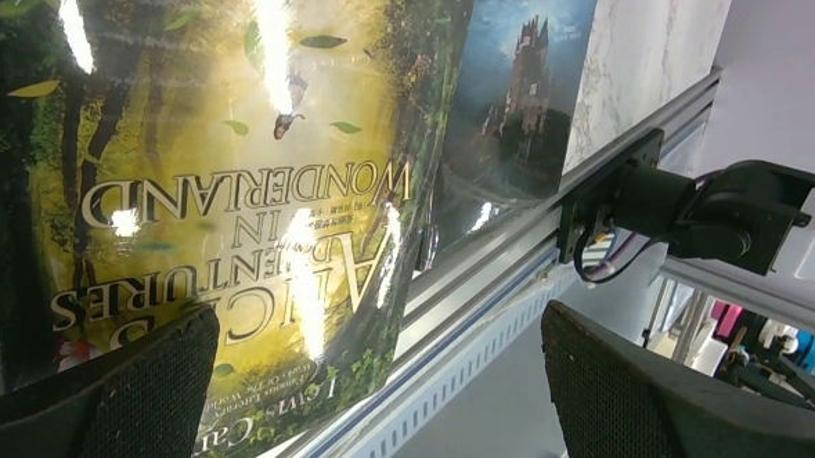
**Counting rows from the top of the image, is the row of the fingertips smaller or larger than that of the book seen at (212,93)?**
Larger

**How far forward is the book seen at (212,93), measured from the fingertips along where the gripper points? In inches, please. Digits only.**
1.1

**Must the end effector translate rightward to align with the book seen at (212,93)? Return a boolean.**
False

